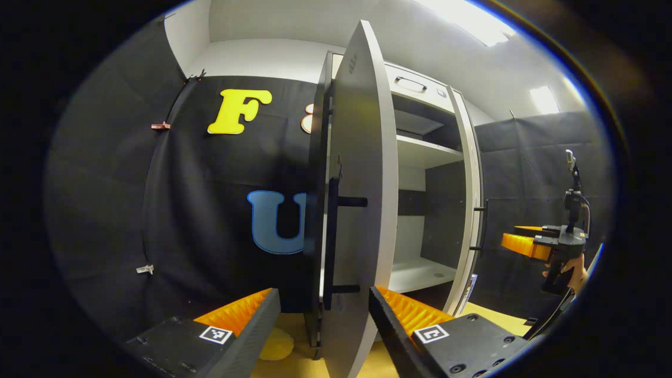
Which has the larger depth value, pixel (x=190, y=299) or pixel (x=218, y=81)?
Pixel (x=218, y=81)
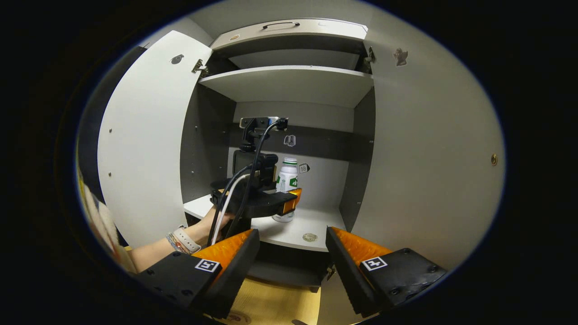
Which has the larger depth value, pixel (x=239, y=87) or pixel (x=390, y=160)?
Pixel (x=239, y=87)
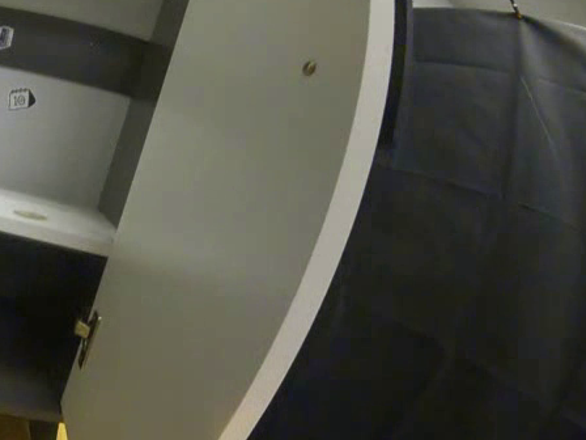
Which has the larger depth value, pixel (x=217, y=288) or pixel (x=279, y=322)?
Pixel (x=217, y=288)
